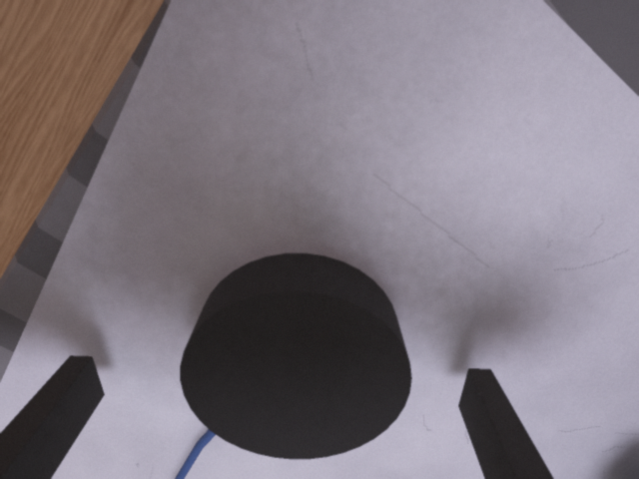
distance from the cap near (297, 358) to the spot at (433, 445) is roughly 7.4 centimeters
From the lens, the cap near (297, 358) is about 9.0 centimeters away.
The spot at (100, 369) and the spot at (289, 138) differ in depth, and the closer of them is the spot at (289, 138).
